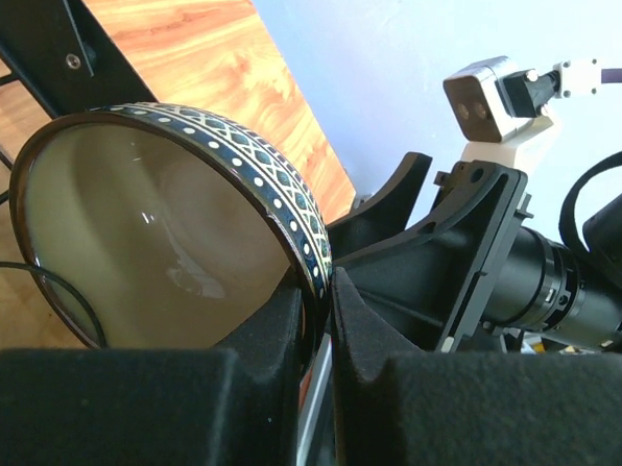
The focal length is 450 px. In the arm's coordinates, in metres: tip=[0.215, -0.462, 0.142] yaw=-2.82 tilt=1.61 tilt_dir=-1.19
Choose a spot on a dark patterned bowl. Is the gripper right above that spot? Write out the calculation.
Dark patterned bowl: pixel (166, 213)
Spot straight below the gripper: (215, 314)
Offset right in the image ≈ -0.037 m
Offset up in the image ≈ 0.019 m
Image right, in the arm's axes = (cos(yaw), sin(yaw)) = (cos(-2.82), sin(-2.82)) = (-0.949, -0.316)
Image up, in the arm's axes = (-sin(yaw), cos(yaw)) = (0.316, -0.949)
Move = offset right × image right + offset up × image up = -0.037 × (-0.949, -0.316) + 0.019 × (0.316, -0.949) = (0.041, -0.006) m
New position = tip + move = (0.215, -0.462) + (0.041, -0.006) = (0.256, -0.468) m
Length of the move = √(0.041² + (-0.006)²) = 0.041 m
Lined up (within 0.02 m)? 0.041 ≥ 0.02, so no
